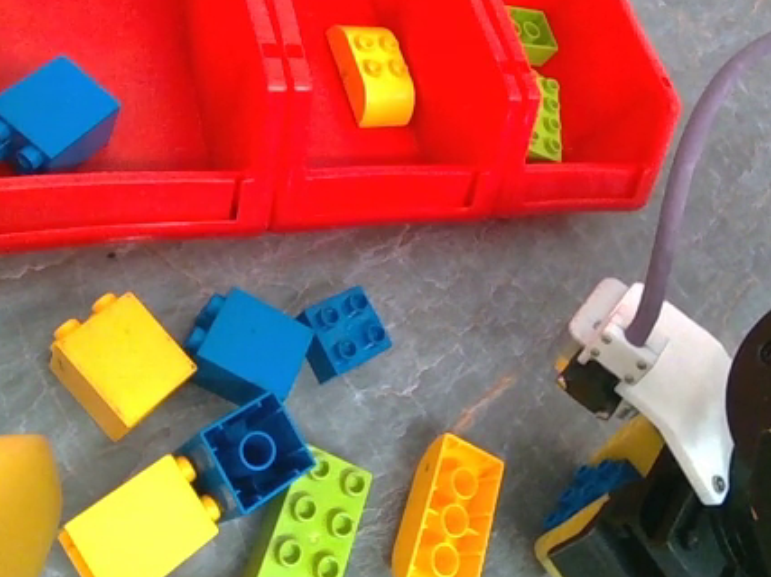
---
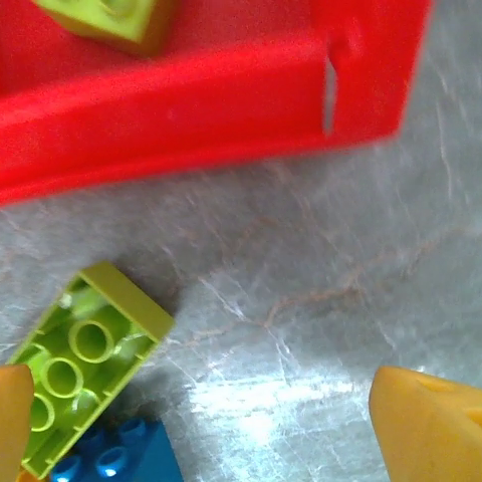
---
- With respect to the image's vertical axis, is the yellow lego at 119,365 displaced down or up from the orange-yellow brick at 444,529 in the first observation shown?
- Up.
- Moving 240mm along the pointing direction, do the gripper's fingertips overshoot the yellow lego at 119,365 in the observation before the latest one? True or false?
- True.
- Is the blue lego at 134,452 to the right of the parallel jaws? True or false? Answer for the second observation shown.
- False.
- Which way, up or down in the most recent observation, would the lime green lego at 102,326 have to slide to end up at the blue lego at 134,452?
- Down.
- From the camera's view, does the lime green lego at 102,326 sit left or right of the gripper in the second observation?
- Left.
